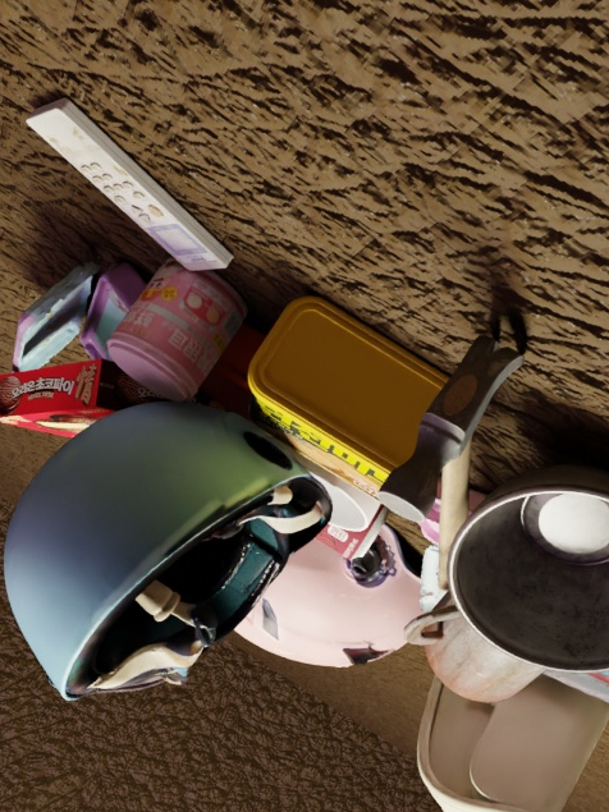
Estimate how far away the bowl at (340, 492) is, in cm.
93.2
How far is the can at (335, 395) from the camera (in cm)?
75.2
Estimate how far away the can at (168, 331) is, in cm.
78.6
